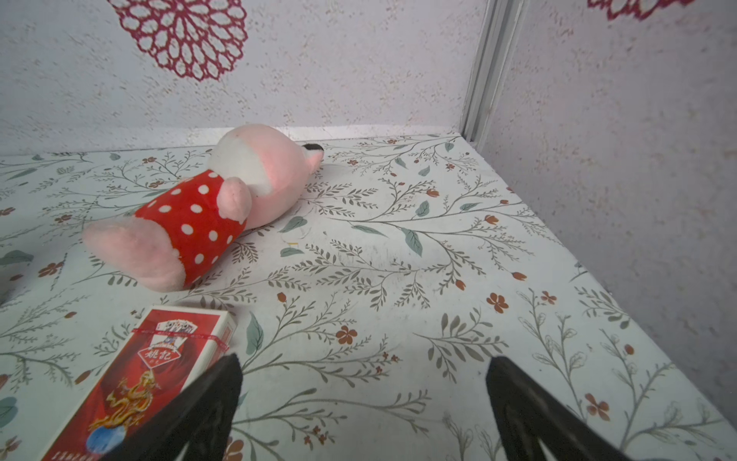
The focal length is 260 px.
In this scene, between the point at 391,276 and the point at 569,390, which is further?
the point at 391,276

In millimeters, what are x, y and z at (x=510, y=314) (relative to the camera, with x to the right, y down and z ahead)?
(117, 68, 208)

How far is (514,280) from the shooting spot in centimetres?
23.2

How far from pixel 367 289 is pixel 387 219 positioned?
0.297ft

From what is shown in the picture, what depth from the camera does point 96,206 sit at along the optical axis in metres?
0.30

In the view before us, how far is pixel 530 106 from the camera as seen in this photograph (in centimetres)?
36.5

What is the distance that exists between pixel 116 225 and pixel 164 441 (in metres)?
0.15

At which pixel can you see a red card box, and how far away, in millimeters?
(159, 367), 157 millimeters

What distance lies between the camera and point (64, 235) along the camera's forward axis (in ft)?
0.88

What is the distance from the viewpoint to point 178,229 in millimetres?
186

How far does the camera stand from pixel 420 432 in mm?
153

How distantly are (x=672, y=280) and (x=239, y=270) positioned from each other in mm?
385

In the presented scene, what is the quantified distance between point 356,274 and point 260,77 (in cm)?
36.0

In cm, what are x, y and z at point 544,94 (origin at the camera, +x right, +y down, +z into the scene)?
(23.6, -16.1, 34.0)

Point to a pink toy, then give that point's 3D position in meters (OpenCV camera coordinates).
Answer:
(207, 208), at (-0.128, -0.012, 0.207)

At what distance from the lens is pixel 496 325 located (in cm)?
20.1

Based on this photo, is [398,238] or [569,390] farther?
[398,238]

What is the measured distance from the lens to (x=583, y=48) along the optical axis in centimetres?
28.6

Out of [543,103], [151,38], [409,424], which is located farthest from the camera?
[151,38]
